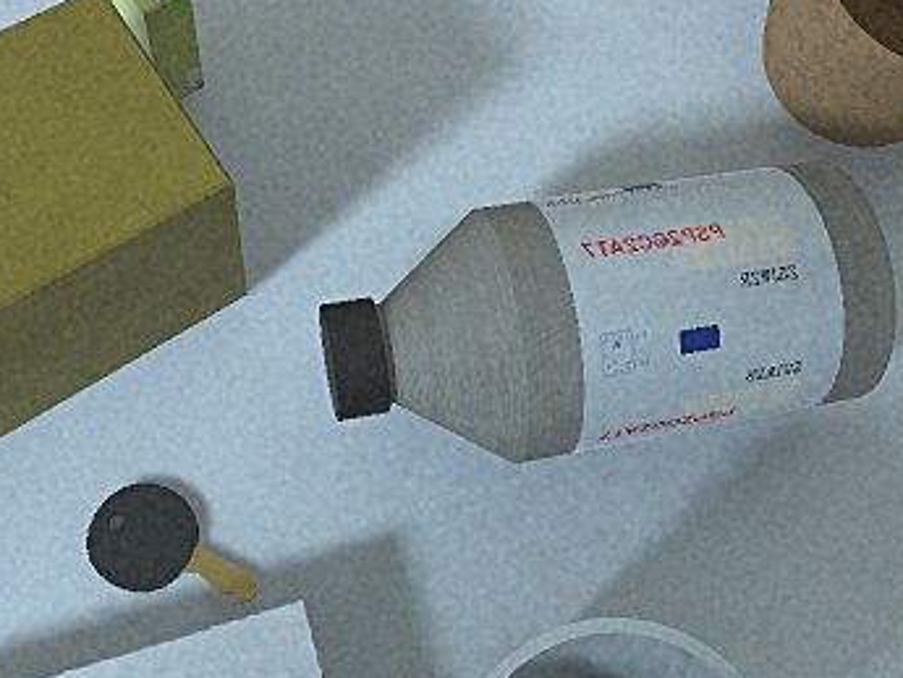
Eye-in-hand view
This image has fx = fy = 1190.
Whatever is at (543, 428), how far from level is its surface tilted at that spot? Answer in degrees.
62
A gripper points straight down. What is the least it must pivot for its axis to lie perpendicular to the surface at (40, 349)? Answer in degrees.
90
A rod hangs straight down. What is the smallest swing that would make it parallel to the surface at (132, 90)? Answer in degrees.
90
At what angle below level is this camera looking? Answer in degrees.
72
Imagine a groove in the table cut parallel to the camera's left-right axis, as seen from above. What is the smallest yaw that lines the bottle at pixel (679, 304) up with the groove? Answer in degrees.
12
